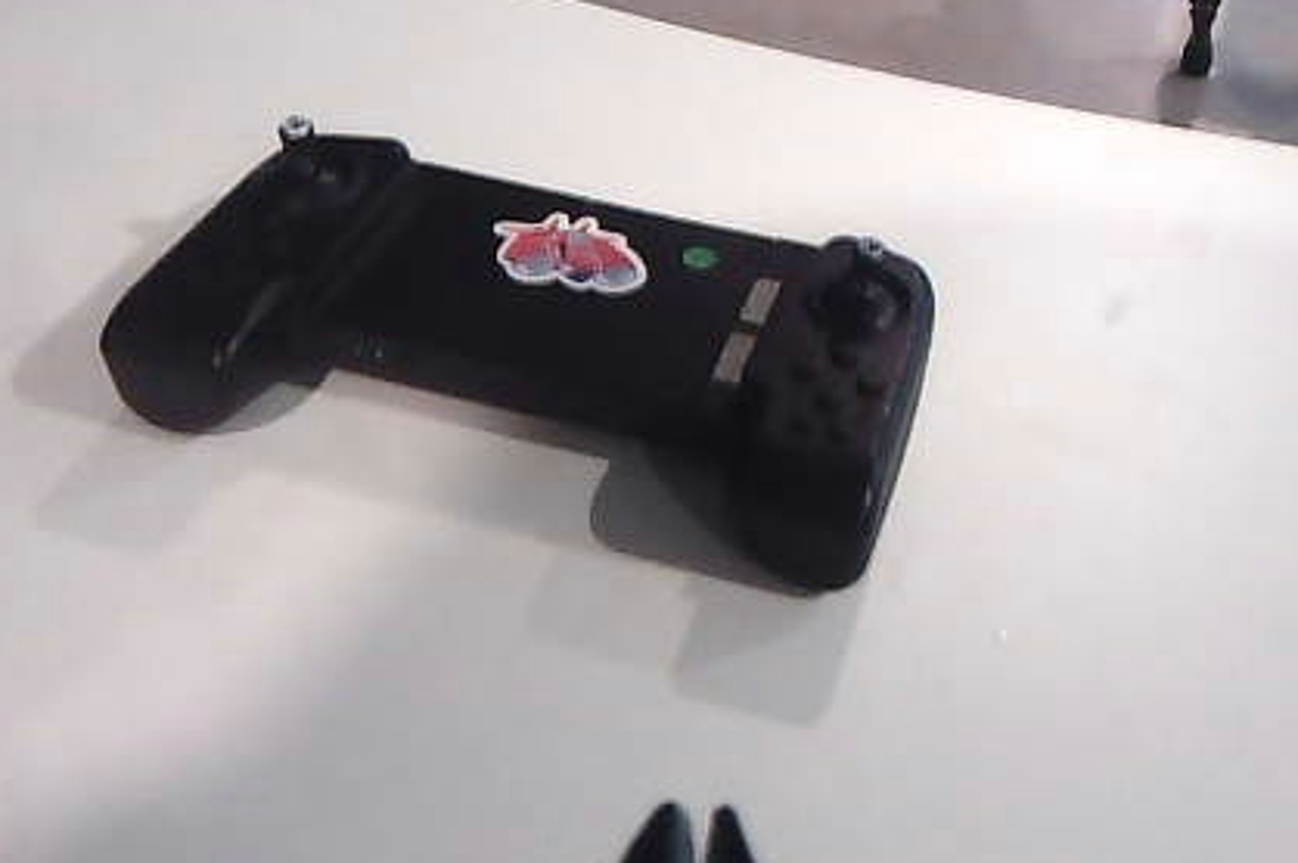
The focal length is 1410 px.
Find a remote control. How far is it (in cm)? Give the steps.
Position in the image: (762, 352)
Edge pixels: (175, 248), (907, 430)
Span in pixels = √((907 - 175)² + (430 - 248)²) = 754 px
Real span ≈ 21.1 cm
Depth = focal length × real span / span in pixels = 1410 × 21.1 / 754 = 39.5 cm
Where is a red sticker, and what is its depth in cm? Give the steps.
Position in the image: (554, 249)
Edge pixels: (502, 242), (640, 261)
Span in pixels = √((640 - 502)² + (261 - 242)²) = 139 px
Real span ≈ 4.2 cm
Depth = focal length × real span / span in pixels = 1410 × 4.2 / 139 = 42.6 cm
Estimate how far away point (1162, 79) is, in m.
1.845
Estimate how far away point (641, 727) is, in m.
0.338
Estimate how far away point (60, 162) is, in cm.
48.5
